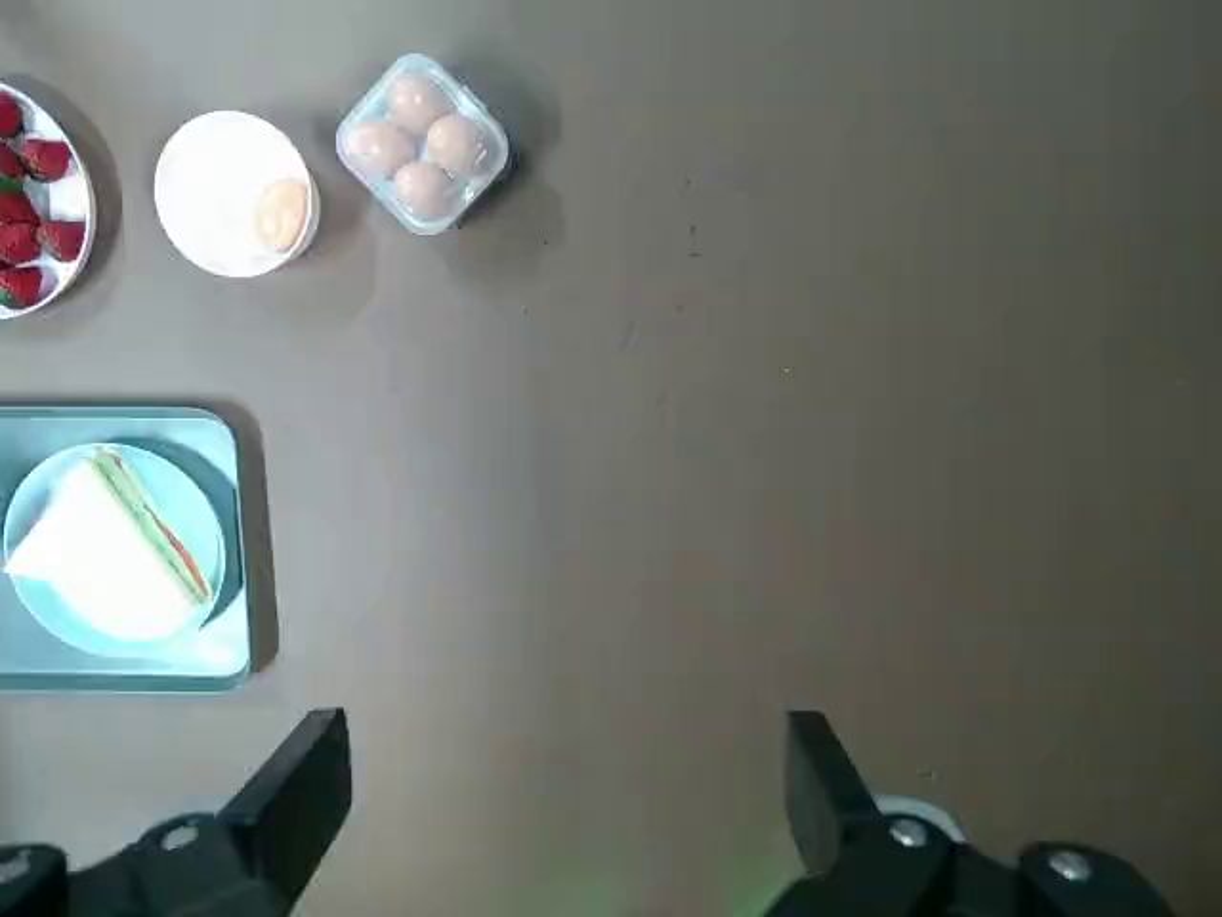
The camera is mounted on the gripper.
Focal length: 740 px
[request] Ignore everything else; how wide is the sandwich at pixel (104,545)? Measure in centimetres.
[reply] 14.1cm
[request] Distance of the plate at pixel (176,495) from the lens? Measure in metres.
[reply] 0.612m
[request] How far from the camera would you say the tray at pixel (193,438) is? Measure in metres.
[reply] 0.616m
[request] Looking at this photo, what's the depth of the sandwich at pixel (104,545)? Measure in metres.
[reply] 0.579m
